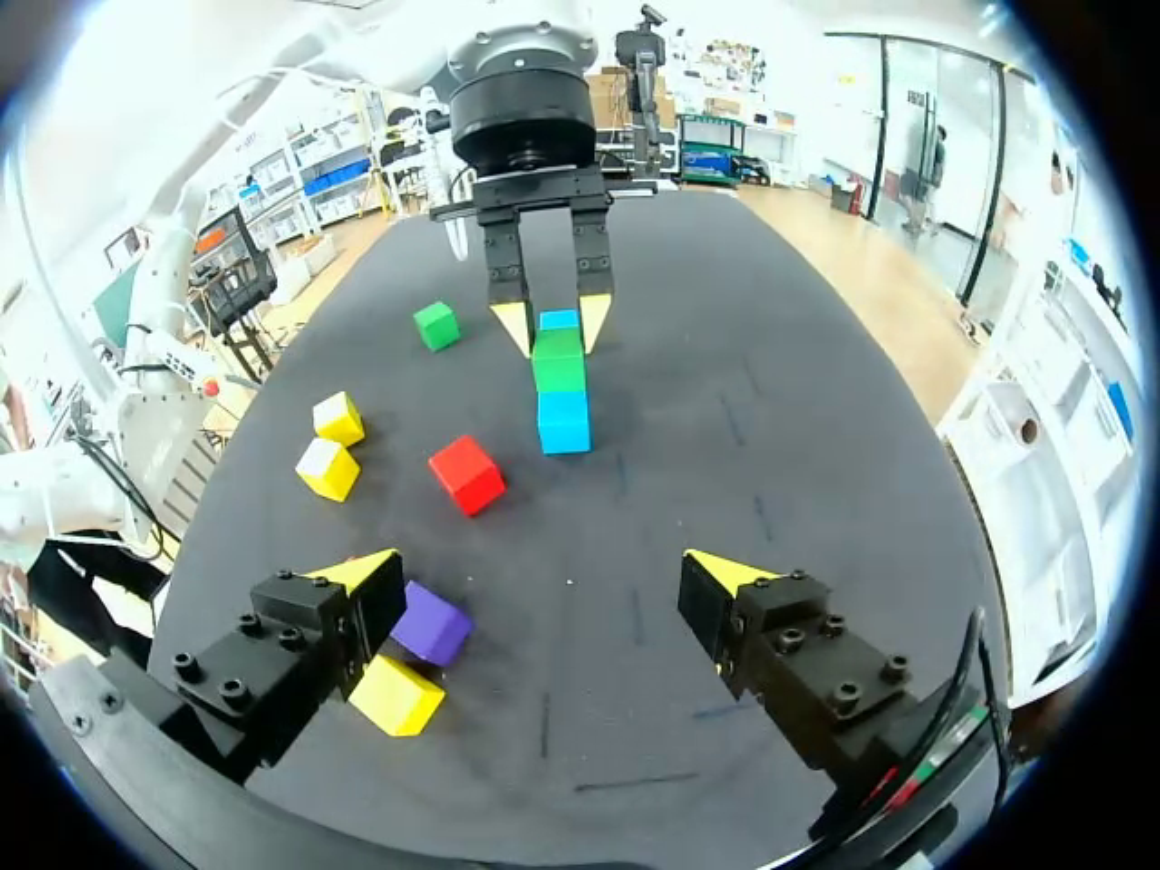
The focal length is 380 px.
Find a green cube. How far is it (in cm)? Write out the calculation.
Pixel: (557, 354)
Opposite edges: (557, 330), (560, 390)
Size in the image = sqrt((560 - 557)^2 + (390 - 330)^2) = 60 px
Actual size ≈ 3.8 cm
Depth = focal length * actual size / size in the image = 380 * 3.8 / 60 = 24.1 cm
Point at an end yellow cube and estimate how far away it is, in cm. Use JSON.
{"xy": [336, 415], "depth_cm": 25.1}
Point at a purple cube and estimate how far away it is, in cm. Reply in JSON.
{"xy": [432, 629], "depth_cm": 15.0}
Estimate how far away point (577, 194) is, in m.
0.188
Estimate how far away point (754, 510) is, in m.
0.202
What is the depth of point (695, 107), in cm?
273.0
